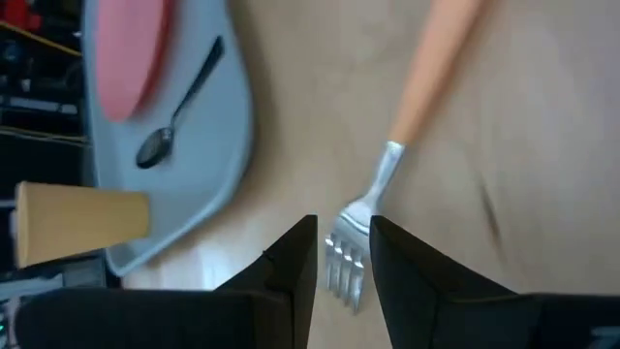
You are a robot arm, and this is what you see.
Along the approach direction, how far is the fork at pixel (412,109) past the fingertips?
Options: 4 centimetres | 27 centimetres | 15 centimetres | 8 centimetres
4 centimetres
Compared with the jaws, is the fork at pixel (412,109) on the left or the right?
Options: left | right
right
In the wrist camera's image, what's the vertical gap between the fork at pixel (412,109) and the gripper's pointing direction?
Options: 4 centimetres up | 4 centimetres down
4 centimetres up
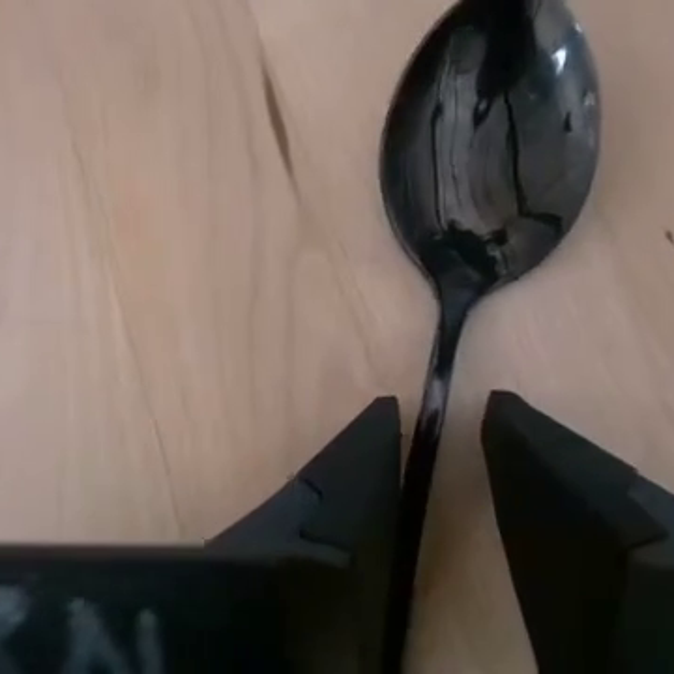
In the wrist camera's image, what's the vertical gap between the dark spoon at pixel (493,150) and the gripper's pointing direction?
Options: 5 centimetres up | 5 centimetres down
5 centimetres up
